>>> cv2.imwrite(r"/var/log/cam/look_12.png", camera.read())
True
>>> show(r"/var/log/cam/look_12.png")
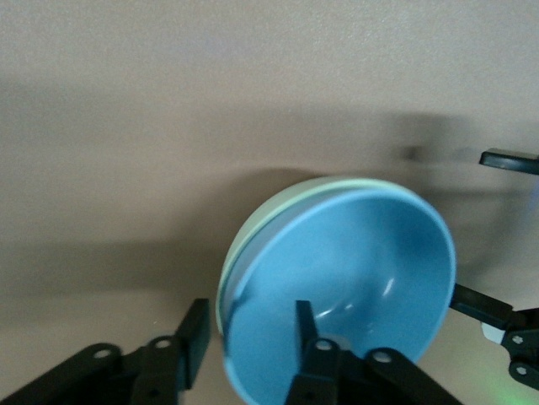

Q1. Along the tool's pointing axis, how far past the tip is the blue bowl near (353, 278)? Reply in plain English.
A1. The approach-axis offset between the TCP and the blue bowl near (353, 278) is 5.8 centimeters.

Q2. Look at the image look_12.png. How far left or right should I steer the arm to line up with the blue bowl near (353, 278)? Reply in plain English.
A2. The lateral offset of the blue bowl near (353, 278) from the gripper fingertips is 6.6 centimeters right.

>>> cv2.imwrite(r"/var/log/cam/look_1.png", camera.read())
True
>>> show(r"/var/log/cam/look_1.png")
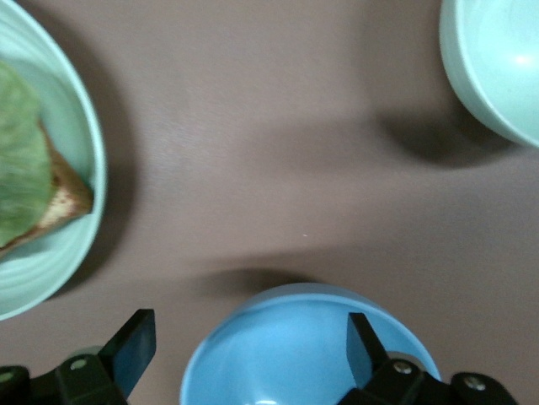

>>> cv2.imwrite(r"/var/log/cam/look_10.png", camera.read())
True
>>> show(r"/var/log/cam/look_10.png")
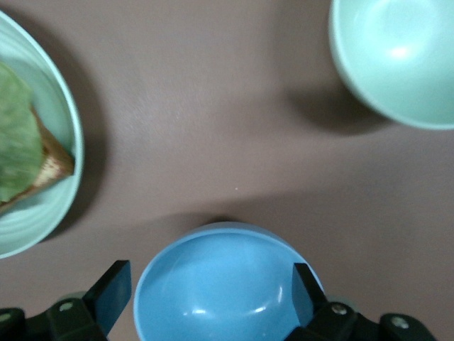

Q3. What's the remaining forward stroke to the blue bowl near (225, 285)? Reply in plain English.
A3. The approach-axis offset between the TCP and the blue bowl near (225, 285) is 6.0 centimeters.

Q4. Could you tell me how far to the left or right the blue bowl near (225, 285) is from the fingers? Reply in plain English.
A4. Compared with the fingertips, the blue bowl near (225, 285) sits off to the side by 0.7 centimeters right.

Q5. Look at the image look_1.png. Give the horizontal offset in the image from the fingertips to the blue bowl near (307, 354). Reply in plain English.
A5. To line the gripper up with the blue bowl near (307, 354), it needs to move 3.2 centimeters right.

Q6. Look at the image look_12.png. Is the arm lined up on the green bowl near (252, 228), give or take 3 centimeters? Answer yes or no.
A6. No

